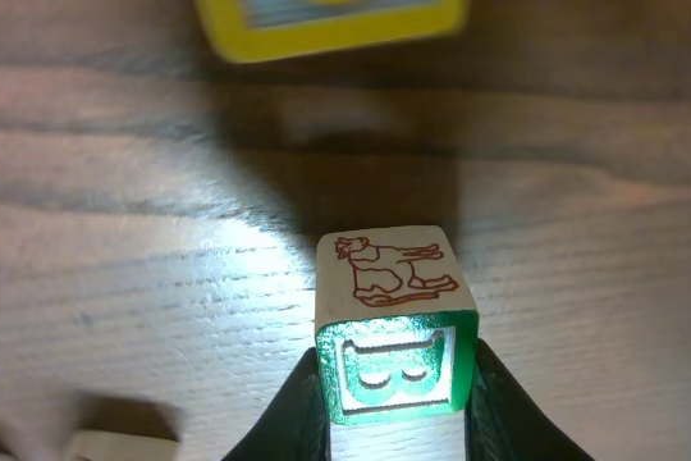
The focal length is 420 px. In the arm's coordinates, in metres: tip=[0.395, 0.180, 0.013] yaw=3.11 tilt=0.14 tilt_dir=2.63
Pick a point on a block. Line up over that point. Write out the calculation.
Block: pixel (397, 313)
Spot straight below the gripper: (385, 380)
Error right in the picture ≈ 0.001 m
Error up in the picture ≈ 0.026 m
Picture right, in the arm's axes = (cos(yaw), sin(yaw)) = (cos(3.11), sin(3.11)) = (-1.000, 0.032)
Picture up, in the arm's axes = (-sin(yaw), cos(yaw)) = (-0.032, -1.000)
Move = error right · picture right + error up · picture up = 0.001 · (-1.000, 0.032) + 0.026 · (-0.032, -1.000) = (-0.002, -0.026) m
New position = tip + move = (0.395, 0.180) + (-0.002, -0.026) = (0.393, 0.154) m
Length of the move = √((-0.002)² + (-0.026)²) = 0.026 m
Lined up already (within 0.02 m)? 0.026 ≥ 0.02, so no
